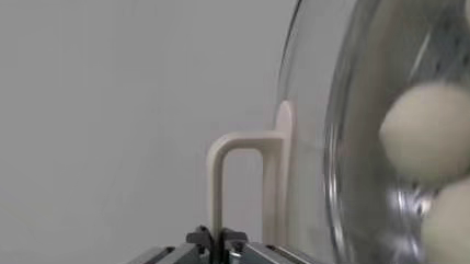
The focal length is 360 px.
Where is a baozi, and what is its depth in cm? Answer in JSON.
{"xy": [431, 130], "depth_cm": 26.0}
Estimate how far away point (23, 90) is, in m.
0.525
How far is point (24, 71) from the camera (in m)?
0.523
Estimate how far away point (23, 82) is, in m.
0.524
